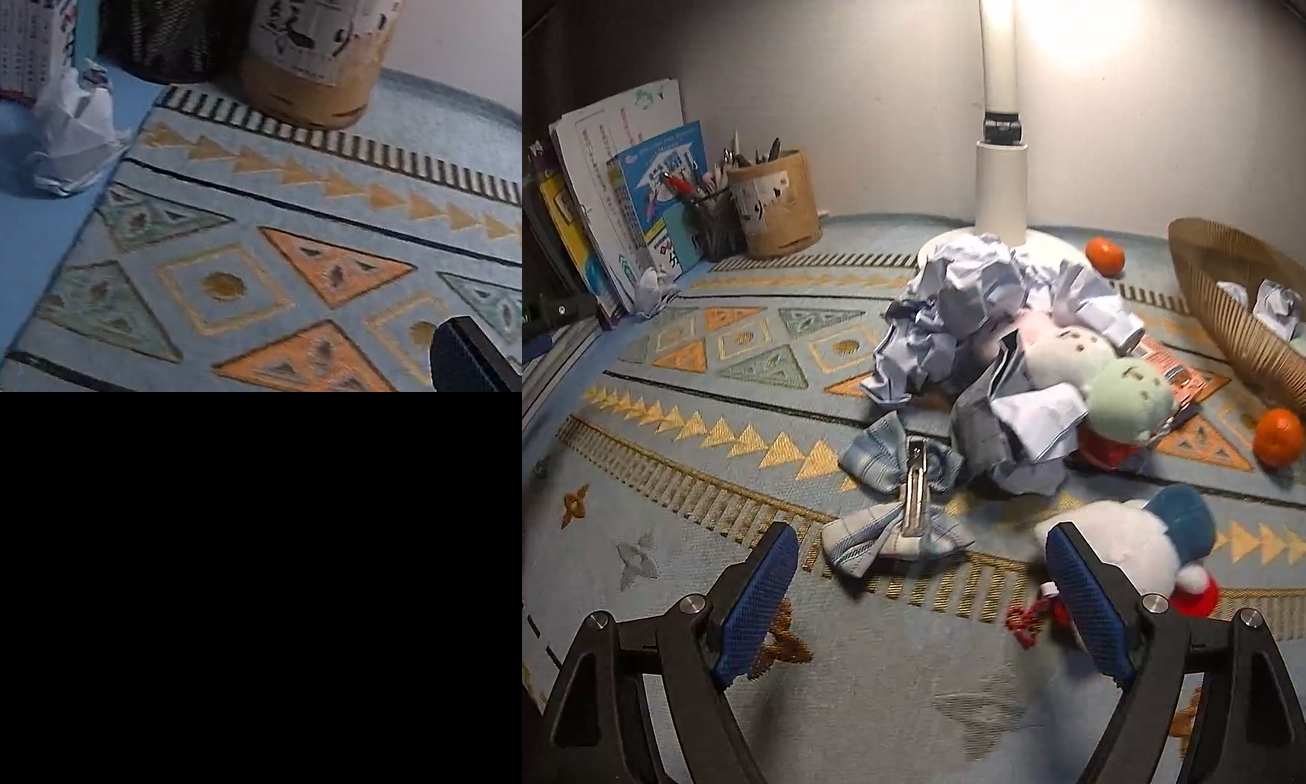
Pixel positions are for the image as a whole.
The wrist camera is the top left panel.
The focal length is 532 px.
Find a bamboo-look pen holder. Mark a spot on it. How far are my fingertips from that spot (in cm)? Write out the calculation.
Where the fingertips would meet: at (204, 305), depth: about 13.1 cm
Bamboo-look pen holder: at (330, 29), depth: about 30.4 cm
Ahead = object depth - fingertip depth = 30.4 - 13.1 = 17.3 cm
Right of the fingertips: about 7.4 cm
Down from the fingertips: about -11.6 cm
Total distance = sqrt(ahead^2 + right^2 + down^2) = sqrt(17.3^2 + 7.4^2 + (-11.6)^2) = 22.1 cm
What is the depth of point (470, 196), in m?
0.322
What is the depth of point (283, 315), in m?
0.230
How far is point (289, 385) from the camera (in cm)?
20.2
